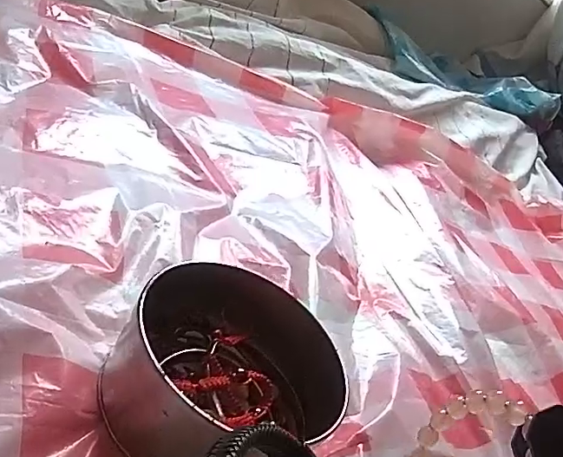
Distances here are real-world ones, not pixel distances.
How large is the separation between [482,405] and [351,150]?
1.094ft

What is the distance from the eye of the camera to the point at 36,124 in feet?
1.09

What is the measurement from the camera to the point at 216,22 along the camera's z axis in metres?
0.66

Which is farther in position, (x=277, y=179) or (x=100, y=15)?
(x=100, y=15)

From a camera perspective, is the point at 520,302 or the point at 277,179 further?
the point at 520,302

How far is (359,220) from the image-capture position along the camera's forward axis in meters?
0.47

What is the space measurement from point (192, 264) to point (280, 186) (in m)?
0.21

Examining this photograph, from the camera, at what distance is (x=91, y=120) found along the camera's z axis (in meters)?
0.37

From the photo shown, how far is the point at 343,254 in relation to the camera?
39.7 cm

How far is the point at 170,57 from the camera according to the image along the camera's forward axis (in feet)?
1.73

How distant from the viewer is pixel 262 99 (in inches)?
22.57

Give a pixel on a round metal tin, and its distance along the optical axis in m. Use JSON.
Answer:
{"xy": [150, 394], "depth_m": 0.178}

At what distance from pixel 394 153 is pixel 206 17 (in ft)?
0.95

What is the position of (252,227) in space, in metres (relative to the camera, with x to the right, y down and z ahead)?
(-0.020, -0.001, 0.368)

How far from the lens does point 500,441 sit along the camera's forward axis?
30.8 cm

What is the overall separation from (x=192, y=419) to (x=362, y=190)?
0.38 metres

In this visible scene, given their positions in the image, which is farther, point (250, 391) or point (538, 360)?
point (538, 360)

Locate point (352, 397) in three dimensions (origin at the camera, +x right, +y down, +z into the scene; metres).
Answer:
(0.040, 0.089, 0.277)
